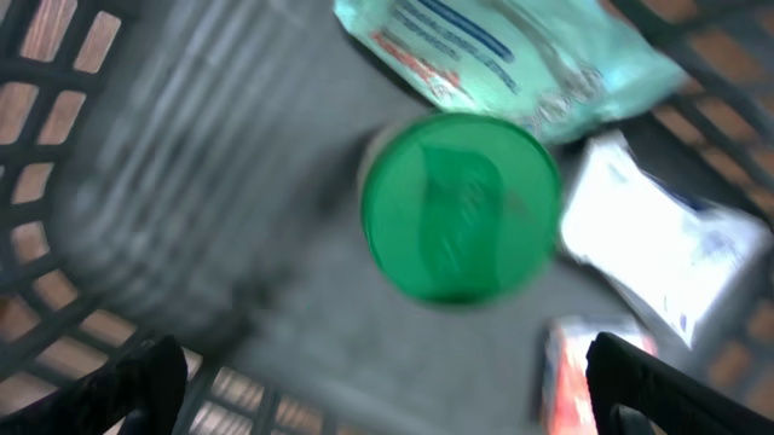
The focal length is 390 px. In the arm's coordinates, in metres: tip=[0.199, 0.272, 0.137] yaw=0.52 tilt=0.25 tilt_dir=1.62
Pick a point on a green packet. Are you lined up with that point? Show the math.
Green packet: pixel (538, 62)
Spot straight below the gripper: (361, 230)
Gap right in the picture ≈ 0.068 m
Gap up in the picture ≈ 0.079 m
Picture right, in the arm's axes = (cos(yaw), sin(yaw)) = (cos(0.52), sin(0.52)) = (0.868, 0.497)
Picture up, in the arm's axes = (-sin(yaw), cos(yaw)) = (-0.497, 0.868)
Move = gap right × picture right + gap up × picture up = 0.068 × (0.868, 0.497) + 0.079 × (-0.497, 0.868) = (0.020, 0.102) m
Goal = tip + move = (0.199, 0.272) + (0.020, 0.102) = (0.219, 0.374) m
Length of the move = √(0.020² + 0.102²) = 0.104 m
Lined up (within 0.02 m)? 0.104 ≥ 0.02, so no
